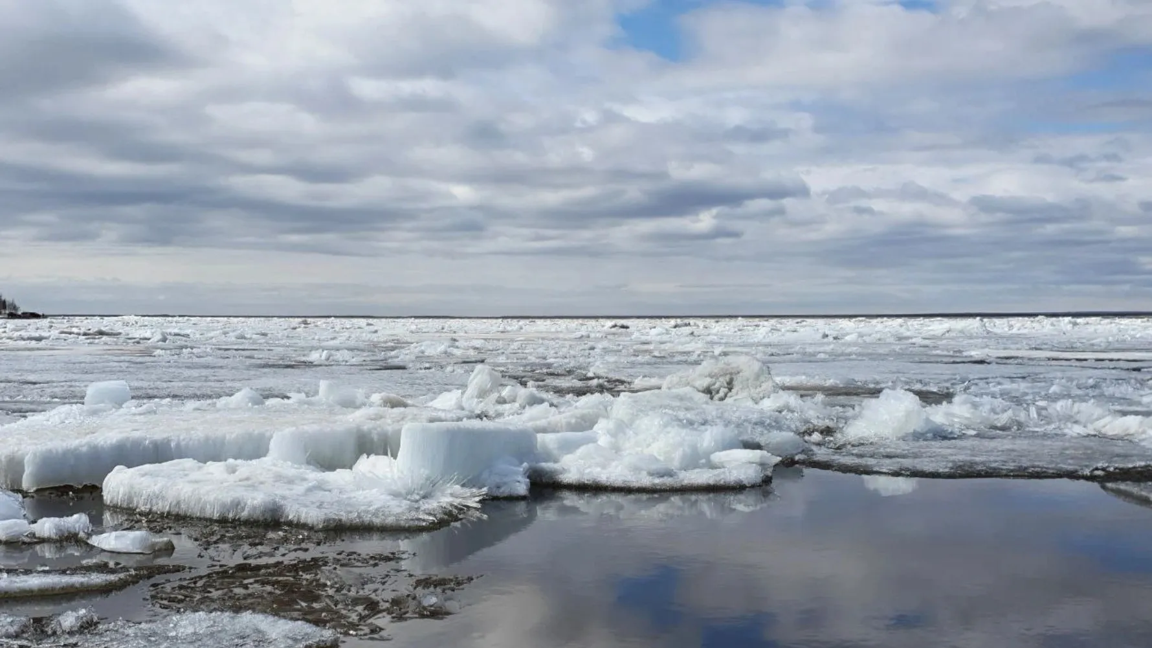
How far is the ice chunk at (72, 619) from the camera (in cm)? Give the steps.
Edges: (51, 627), (98, 617)
Real size ≈ 24.5 cm
Size in pixels = sqrt((98 - 51)^2 + (627 - 617)^2) = 48 px
Focal length ≈ 930 px
Distance = focal length * real size / size in pixels = 930 * 24.5 / 48 = 474.7 cm
